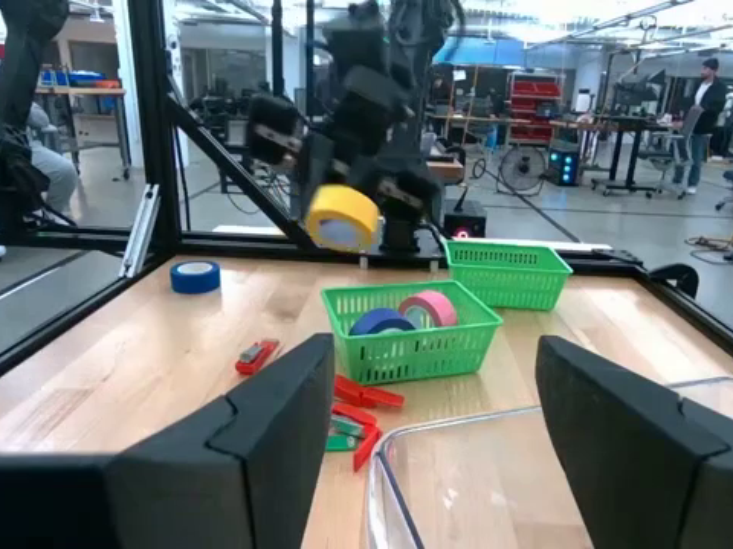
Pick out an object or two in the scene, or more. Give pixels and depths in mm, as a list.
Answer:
- pink tape roll (429, 307): 470 mm
- blue tape roll (384, 322): 433 mm

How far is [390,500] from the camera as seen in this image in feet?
1.044

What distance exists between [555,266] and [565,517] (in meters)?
0.389

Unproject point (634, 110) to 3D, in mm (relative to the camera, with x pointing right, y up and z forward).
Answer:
(2457, 1505, 4376)

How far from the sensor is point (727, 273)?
3232mm

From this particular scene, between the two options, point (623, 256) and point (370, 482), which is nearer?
point (370, 482)

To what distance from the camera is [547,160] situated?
4638 millimetres

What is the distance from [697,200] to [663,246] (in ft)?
6.622

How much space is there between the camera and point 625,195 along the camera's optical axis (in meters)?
4.796

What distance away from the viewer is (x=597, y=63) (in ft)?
14.334

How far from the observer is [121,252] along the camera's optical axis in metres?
0.787

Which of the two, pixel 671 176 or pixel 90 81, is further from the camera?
pixel 671 176

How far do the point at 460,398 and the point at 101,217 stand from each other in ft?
10.308

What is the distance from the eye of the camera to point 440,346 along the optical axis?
439mm

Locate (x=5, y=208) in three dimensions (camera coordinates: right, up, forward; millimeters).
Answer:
(-549, 101, 780)

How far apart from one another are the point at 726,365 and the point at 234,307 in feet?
1.789

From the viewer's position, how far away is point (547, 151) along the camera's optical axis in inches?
180.40

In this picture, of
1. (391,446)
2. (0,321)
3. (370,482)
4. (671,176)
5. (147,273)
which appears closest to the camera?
(370,482)
